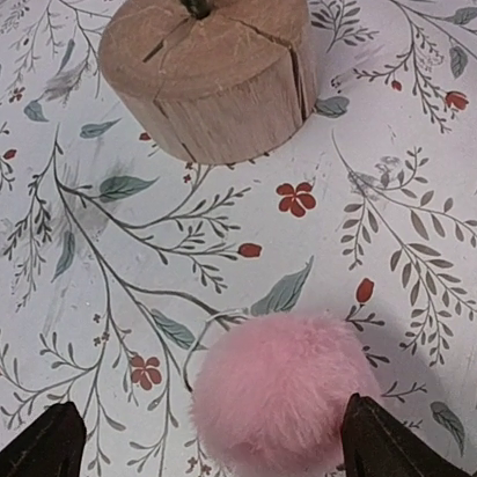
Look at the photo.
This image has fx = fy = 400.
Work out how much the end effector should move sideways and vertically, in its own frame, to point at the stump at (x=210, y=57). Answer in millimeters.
1 mm to the right and 84 mm up
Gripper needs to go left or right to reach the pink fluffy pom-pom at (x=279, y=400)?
right
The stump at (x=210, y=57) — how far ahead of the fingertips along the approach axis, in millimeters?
approximately 90 mm
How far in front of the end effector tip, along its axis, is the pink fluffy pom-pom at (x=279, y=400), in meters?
approximately 0.007 m
